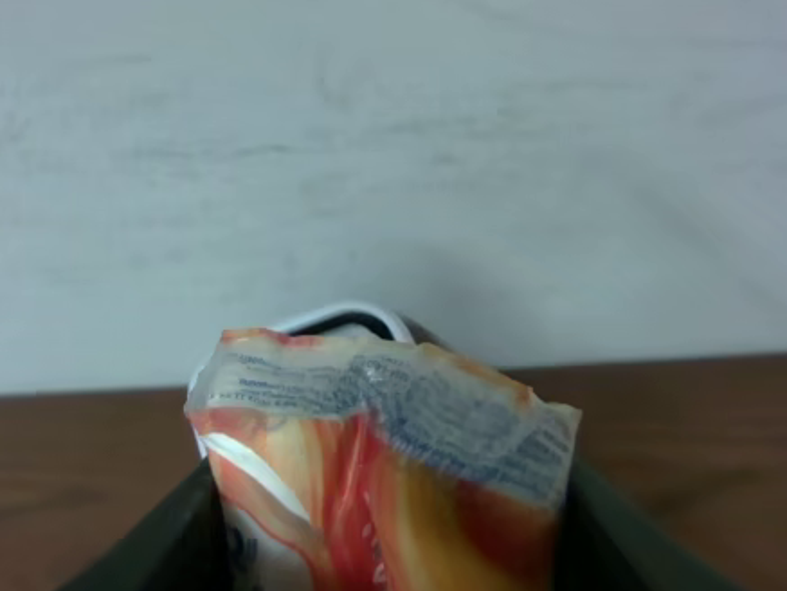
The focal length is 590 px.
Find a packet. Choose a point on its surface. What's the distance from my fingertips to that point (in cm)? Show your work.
Where the fingertips would meet: pixel (375, 498), depth ≈ 9.5 cm
Packet: pixel (391, 454), depth ≈ 6.9 cm
Forward = object depth − fingertip depth = 6.9 − 9.5 = -2.6 cm
Right of the fingertips ≈ 0.2 cm
Down from the fingertips ≈ -1.5 cm
Straight-line distance = √(forward² + right² + down²) = √((-2.6)² + 0.2² + (-1.5)²) = 3.0 cm
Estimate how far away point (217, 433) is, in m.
0.074
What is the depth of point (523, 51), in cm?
20.1
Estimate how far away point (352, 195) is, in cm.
24.0
